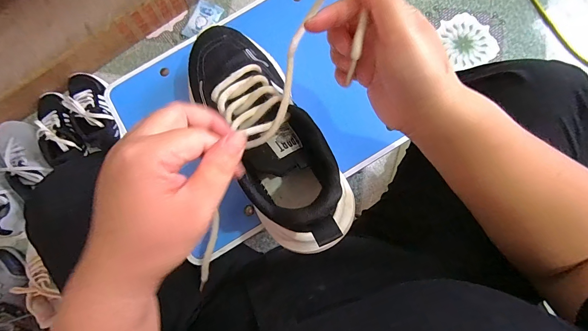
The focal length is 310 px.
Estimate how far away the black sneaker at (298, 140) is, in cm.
28.2
